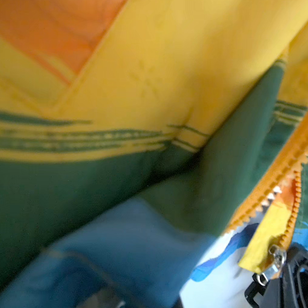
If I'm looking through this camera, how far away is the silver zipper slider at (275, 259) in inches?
8.3 inches

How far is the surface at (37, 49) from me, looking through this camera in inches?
2.0 inches

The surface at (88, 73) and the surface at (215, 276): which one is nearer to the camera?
the surface at (88, 73)

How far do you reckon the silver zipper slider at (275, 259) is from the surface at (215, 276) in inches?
2.8 inches

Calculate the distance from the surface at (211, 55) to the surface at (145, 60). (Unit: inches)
0.9 inches

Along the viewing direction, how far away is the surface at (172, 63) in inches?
2.6 inches

